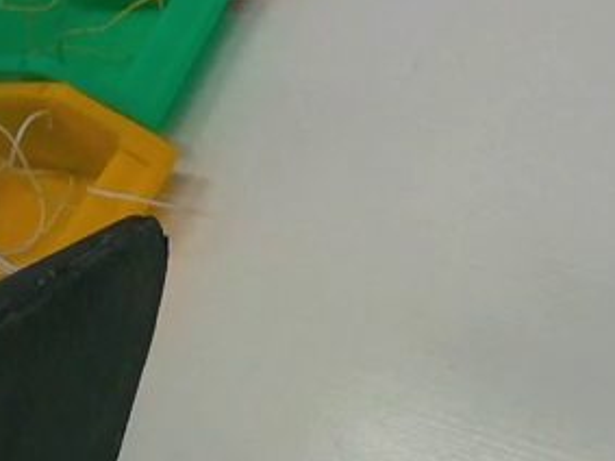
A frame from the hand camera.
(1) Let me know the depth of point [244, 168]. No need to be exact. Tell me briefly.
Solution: Point [244, 168] appears at a camera distance of 48 cm.
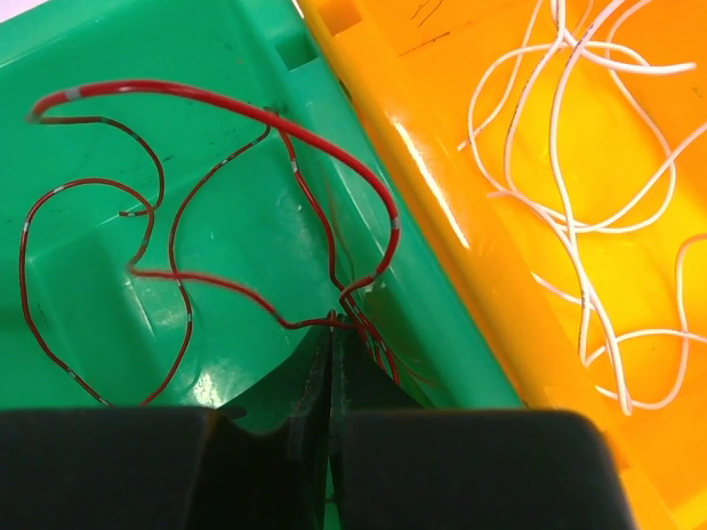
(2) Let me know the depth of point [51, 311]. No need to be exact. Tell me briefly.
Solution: Point [51, 311] appears at a camera distance of 15 cm.
